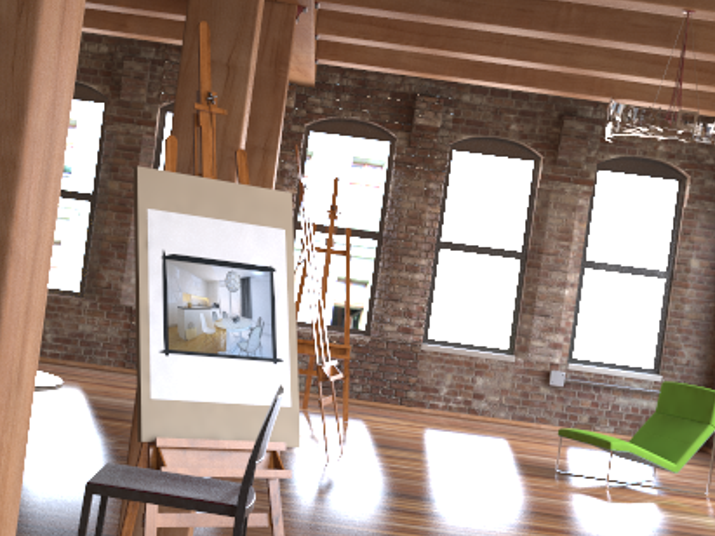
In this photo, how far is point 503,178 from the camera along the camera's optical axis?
15748mm

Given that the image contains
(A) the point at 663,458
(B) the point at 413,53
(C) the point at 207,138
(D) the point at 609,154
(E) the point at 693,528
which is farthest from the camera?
(D) the point at 609,154

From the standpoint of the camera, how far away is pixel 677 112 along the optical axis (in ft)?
29.4

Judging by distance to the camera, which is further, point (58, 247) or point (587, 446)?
point (58, 247)

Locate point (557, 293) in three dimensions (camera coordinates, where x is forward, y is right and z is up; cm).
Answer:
(1558, 201, -26)

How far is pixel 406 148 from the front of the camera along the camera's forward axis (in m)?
15.5

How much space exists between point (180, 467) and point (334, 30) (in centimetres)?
737

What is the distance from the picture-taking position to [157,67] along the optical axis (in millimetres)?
15429

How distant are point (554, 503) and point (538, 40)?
13.1ft

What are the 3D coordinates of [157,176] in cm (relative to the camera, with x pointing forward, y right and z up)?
(536, -70, 32)

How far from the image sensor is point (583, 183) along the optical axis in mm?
15547

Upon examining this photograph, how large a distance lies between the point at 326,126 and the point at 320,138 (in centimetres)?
14

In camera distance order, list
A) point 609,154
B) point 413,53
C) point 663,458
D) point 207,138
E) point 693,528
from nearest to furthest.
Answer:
point 207,138, point 693,528, point 663,458, point 413,53, point 609,154

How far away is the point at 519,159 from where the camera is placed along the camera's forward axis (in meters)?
15.7

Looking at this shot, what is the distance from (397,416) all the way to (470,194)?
254cm

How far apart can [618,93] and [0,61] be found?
12.2m

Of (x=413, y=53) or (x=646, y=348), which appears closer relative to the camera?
(x=413, y=53)

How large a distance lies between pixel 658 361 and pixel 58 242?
20.4ft

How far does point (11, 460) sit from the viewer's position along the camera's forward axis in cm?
203

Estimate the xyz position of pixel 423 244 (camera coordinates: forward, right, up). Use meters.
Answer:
(15.54, 0.66, 0.23)

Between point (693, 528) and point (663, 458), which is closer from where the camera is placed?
point (693, 528)

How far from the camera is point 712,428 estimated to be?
11.5 meters

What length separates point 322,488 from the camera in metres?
9.18
